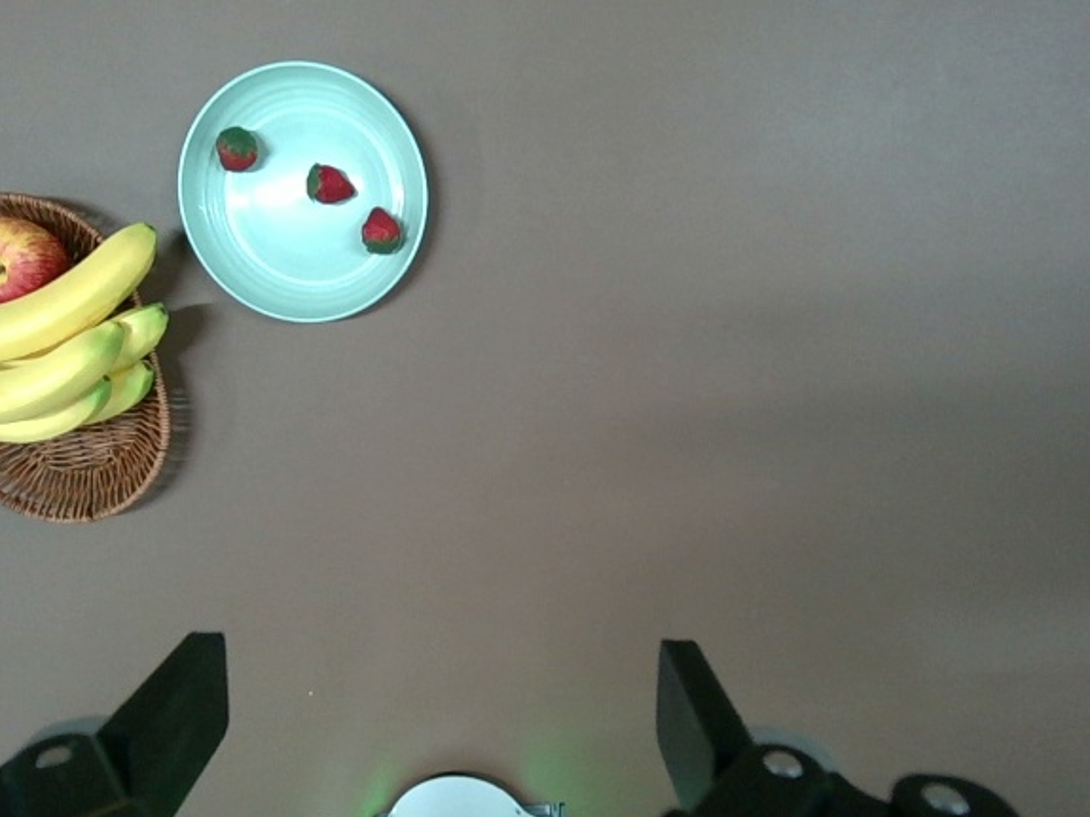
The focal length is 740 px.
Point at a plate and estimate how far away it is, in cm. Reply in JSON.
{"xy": [287, 253], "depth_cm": 60.3}
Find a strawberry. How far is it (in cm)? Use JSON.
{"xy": [328, 186], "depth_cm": 57.6}
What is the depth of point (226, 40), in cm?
57.3
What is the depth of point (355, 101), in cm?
57.0
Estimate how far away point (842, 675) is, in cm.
68.5
